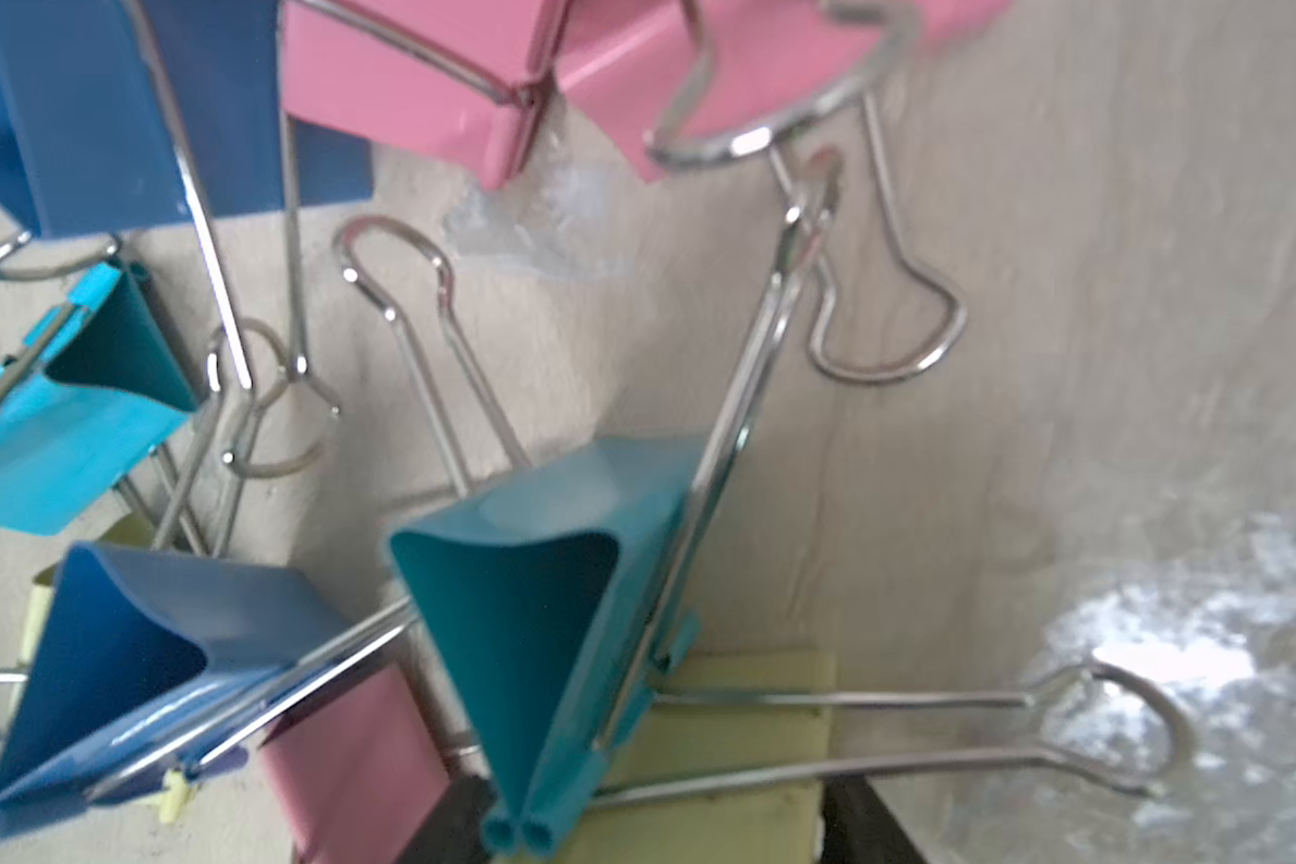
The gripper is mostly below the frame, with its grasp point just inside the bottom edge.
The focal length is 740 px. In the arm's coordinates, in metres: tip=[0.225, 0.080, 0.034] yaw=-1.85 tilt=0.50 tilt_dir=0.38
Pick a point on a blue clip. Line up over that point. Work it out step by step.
Blue clip: at (107, 706)
Where the gripper would land: (711, 733)
Offset right in the image ~ -0.071 m
Offset up in the image ~ 0.013 m
Image right, in the arm's axes = (cos(yaw), sin(yaw)) = (cos(-1.85), sin(-1.85)) = (-0.276, -0.961)
Image up, in the arm's axes = (-sin(yaw), cos(yaw)) = (0.961, -0.276)
Move = offset right * image right + offset up * image up = -0.071 * (-0.276, -0.961) + 0.013 * (0.961, -0.276) = (0.032, 0.065) m
Target = tip + move = (0.225, 0.080) + (0.032, 0.065) = (0.257, 0.145) m
Distance to move = sqrt(0.032**2 + 0.065**2) = 0.072 m
Lined up before moving (within 0.02 m)? 0.072 >= 0.02, so no
